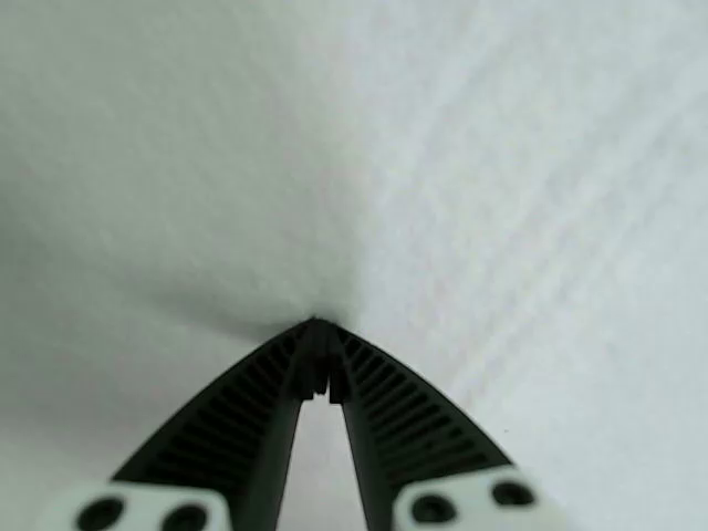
what is distance between the surface at (530, 90) and the surface at (533, 285)
A rough figure will do.
Approximately 2 inches.
How far away from the viewer does the surface at (247, 280) sit? A rough figure will do.
Approximately 5 inches.
How far is the surface at (533, 285) from me, looking through this camera? A rough figure will do.
Approximately 6 inches.
Need depth of the surface at (128, 372) from the camera. A rough figure will do.
Approximately 6 inches.
Distance of the surface at (241, 403) from the lens? A rough figure will do.
Approximately 4 inches.
Depth estimate for the surface at (530, 90), please. A rough figure will do.
Approximately 5 inches.
